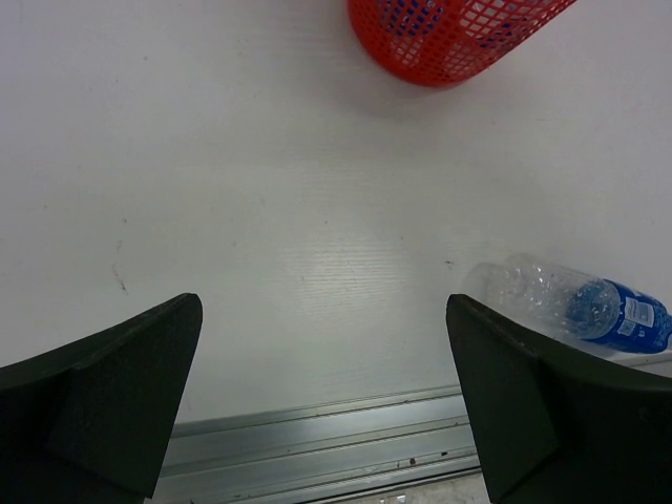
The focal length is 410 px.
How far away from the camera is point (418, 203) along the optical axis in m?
0.407

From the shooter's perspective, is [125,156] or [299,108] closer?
[125,156]

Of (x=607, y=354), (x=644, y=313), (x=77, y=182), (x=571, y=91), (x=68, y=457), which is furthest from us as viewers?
(x=571, y=91)

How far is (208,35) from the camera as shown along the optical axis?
385 millimetres

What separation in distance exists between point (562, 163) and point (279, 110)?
0.316m

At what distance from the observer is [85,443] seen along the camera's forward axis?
0.083 m

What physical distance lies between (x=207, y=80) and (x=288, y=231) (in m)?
0.160

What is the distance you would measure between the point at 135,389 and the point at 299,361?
260mm

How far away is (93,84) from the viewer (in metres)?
0.354

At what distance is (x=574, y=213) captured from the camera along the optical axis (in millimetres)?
449

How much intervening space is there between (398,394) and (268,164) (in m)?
0.242

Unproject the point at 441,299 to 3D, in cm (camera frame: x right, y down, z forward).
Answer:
(9.9, 4.0, 39.6)

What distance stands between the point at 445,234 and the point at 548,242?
0.121 meters

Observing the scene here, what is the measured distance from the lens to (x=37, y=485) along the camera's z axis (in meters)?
0.073

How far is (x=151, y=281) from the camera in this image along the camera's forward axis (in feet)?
1.111

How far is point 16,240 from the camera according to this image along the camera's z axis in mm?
320

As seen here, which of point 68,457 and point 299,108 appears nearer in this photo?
point 68,457

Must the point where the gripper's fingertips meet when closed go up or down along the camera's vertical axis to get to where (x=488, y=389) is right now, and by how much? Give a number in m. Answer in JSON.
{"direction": "down", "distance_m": 0.019}

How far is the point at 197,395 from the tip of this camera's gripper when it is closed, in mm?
234

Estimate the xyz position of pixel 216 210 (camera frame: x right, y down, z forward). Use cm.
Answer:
(-10.7, -4.2, 36.0)

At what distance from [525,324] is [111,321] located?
0.382 metres

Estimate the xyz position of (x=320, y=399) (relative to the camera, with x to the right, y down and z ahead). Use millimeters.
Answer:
(-16, 123, 356)

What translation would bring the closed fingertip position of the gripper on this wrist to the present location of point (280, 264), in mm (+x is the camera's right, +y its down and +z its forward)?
(-46, -11, 216)

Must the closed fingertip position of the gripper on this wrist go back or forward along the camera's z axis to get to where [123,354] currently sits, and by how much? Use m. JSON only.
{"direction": "back", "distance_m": 0.052}

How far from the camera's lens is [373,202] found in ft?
1.299

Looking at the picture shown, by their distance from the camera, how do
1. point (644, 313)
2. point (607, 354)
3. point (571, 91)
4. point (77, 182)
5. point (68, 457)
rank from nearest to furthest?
point (68, 457) → point (77, 182) → point (644, 313) → point (607, 354) → point (571, 91)

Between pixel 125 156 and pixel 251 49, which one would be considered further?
pixel 251 49
